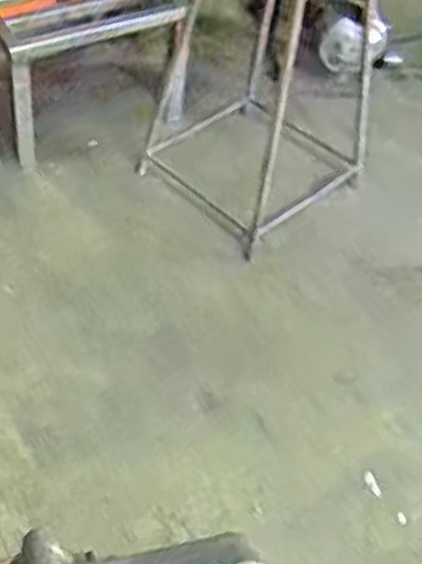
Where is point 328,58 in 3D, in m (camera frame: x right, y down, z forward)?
(0.192, -0.369, 1.333)

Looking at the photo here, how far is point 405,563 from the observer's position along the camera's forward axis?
884 mm

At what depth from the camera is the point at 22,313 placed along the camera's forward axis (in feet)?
3.45

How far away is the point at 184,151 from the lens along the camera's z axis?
1.38 metres

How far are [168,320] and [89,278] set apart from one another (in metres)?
0.14

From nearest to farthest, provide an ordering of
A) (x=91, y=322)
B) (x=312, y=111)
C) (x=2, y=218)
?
(x=91, y=322) < (x=2, y=218) < (x=312, y=111)

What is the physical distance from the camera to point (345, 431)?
1000mm

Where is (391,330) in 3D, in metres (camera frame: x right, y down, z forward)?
(0.254, 0.071, 1.119)

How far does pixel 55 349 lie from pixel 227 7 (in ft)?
2.90

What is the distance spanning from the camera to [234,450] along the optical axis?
36.70 inches

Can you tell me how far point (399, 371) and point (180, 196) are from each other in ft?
1.41

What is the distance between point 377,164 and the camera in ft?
4.30

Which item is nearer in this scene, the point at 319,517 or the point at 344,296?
the point at 319,517

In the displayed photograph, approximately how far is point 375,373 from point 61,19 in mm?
721

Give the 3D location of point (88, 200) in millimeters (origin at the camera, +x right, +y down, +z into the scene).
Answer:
(-197, -130, 1227)

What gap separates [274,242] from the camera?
1.18 meters

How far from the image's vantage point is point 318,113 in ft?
4.72

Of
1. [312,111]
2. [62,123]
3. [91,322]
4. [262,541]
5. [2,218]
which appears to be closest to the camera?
[262,541]

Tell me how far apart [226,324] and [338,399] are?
186mm

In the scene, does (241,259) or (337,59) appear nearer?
(241,259)

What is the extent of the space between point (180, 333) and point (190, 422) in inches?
6.97

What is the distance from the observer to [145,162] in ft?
4.12

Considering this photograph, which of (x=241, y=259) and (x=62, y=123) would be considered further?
(x=62, y=123)
